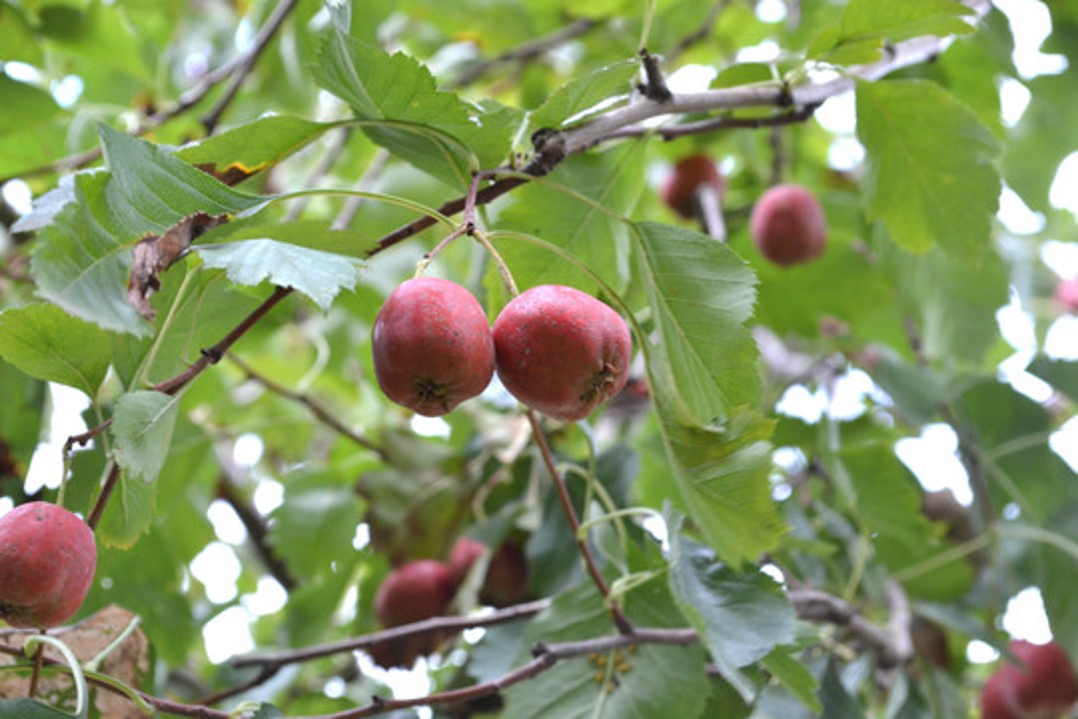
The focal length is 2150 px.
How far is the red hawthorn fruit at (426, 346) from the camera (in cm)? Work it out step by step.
Edges: (431, 276), (431, 417)
Actual size ≈ 2.3 cm
Size in pixels = 417 − 276 = 141 px
Distance = focal length × actual size ÷ size in pixels = 2150 × 2.3 ÷ 141 = 35.1 cm
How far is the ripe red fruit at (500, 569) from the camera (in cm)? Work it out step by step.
Edges: (447, 563), (527, 563)
Actual size ≈ 2.1 cm
Size in pixels = 527 − 447 = 80 px
Distance = focal length × actual size ÷ size in pixels = 2150 × 2.1 ÷ 80 = 56.4 cm
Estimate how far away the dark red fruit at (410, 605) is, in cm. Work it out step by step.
Edges: (425, 559), (394, 668)
Actual size ≈ 2.8 cm
Size in pixels = √((425 − 394)² + (668 − 559)²) = 113 px
Distance = focal length × actual size ÷ size in pixels = 2150 × 2.8 ÷ 113 = 53.3 cm
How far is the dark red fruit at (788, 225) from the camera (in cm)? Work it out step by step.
Edges: (788, 183), (788, 267)
Actual size ≈ 2.4 cm
Size in pixels = 267 − 183 = 84 px
Distance = focal length × actual size ÷ size in pixels = 2150 × 2.4 ÷ 84 = 61.4 cm
